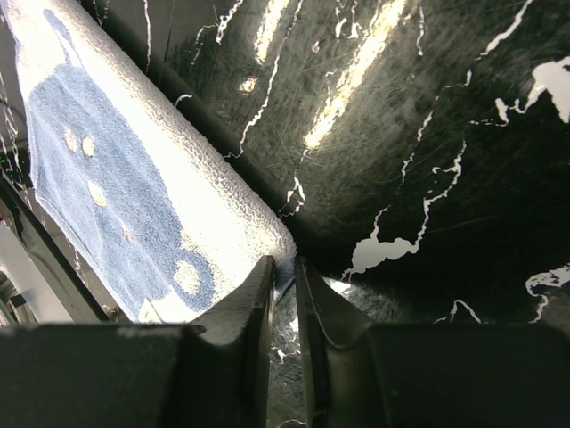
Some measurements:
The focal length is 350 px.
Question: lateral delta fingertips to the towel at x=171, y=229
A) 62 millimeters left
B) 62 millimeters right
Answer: A

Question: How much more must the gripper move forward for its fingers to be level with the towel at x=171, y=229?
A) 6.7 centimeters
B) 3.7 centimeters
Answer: B

